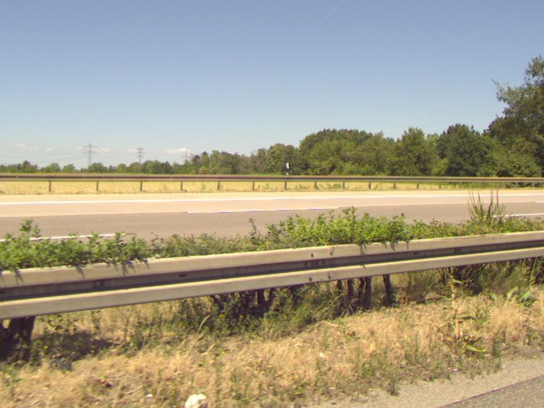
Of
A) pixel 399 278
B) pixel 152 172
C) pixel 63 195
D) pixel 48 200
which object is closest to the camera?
pixel 399 278

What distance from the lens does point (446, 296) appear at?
626 cm

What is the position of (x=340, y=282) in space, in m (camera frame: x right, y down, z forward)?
(0.66, 0.74, 5.85)

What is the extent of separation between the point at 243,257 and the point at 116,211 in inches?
416

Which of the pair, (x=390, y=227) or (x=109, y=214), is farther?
(x=109, y=214)

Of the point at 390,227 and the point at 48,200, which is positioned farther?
the point at 48,200

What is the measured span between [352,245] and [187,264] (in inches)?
67.2

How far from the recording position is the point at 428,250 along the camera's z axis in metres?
6.10

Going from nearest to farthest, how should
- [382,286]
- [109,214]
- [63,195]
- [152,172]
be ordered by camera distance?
[382,286] < [109,214] < [63,195] < [152,172]

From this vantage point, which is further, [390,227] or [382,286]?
[382,286]

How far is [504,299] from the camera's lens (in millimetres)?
5847

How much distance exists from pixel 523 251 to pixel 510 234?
1.38 feet

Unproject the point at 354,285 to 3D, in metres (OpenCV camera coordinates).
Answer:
(0.78, 0.76, 5.76)

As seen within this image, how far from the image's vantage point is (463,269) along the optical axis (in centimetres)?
677

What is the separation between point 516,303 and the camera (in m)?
5.86

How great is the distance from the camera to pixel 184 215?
1423 cm

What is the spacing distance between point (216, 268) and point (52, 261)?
1.32m

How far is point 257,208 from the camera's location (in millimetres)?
16911

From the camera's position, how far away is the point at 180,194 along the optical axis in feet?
69.0

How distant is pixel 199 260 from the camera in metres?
4.24

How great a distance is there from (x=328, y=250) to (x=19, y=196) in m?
15.2

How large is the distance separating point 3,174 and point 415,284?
1792cm

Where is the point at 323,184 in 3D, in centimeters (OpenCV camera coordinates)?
(259, -101, 3012)
